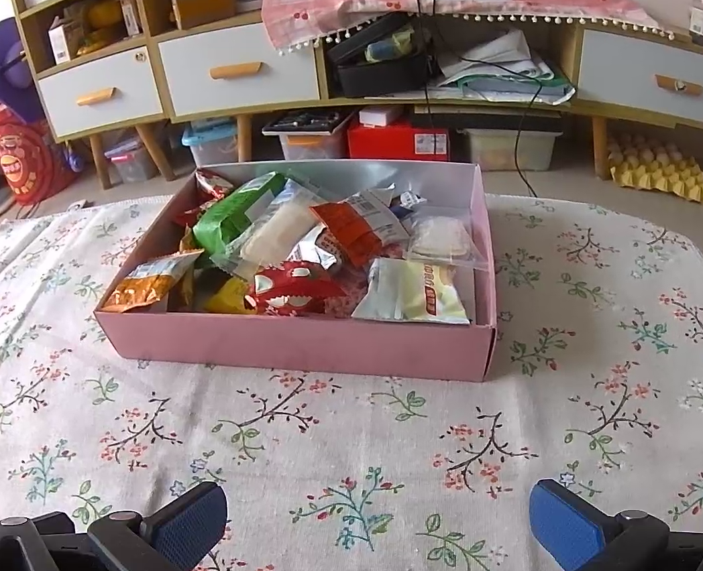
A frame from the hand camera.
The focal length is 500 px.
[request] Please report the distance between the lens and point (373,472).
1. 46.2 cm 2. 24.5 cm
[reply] 2
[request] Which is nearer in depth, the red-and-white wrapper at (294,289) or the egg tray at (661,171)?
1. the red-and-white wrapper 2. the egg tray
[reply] 1
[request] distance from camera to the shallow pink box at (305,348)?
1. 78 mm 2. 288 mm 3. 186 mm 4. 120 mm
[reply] 2
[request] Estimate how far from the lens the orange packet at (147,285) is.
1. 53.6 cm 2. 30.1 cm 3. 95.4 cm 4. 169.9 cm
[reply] 2
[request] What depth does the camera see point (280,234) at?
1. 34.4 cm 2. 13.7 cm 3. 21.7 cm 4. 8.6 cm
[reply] 1
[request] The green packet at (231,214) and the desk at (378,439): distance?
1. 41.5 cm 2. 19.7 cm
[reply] 2
